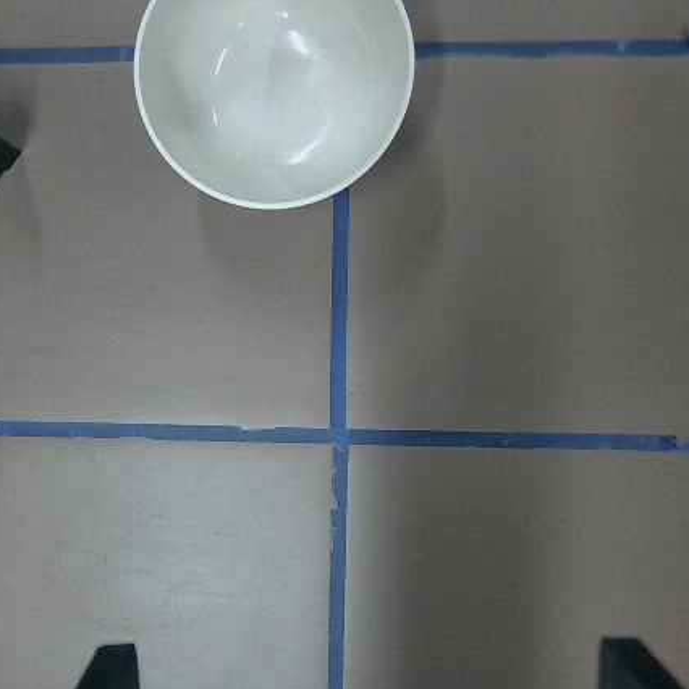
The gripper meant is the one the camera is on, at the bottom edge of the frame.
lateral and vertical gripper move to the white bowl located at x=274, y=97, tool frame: Left 34 mm, up 199 mm.
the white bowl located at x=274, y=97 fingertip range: 378 mm.
